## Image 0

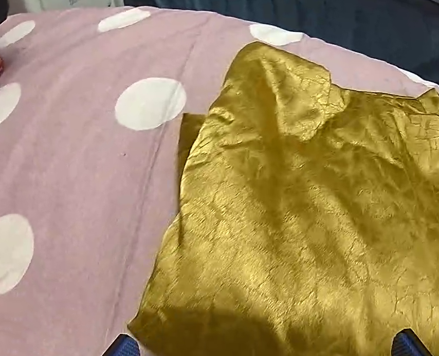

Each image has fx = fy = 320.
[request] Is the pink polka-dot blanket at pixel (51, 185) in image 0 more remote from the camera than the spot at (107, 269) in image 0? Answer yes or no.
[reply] Yes.
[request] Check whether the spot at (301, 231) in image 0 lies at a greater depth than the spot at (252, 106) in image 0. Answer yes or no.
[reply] No.
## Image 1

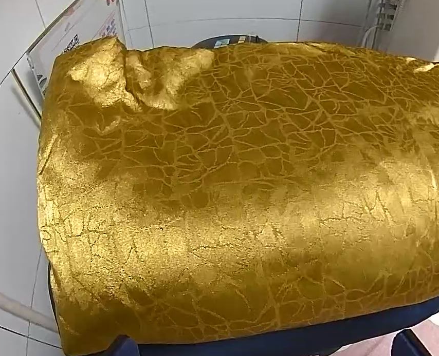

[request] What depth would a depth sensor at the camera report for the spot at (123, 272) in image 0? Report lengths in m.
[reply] 0.202 m.
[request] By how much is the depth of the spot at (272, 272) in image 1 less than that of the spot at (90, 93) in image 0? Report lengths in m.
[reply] 0.163 m.
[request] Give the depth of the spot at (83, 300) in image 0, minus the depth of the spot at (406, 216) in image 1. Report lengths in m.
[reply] 0.044 m.
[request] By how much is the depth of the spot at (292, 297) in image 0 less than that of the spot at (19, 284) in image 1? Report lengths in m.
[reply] 0.318 m.
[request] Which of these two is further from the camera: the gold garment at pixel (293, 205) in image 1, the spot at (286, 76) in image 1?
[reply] The spot at (286, 76) in image 1.
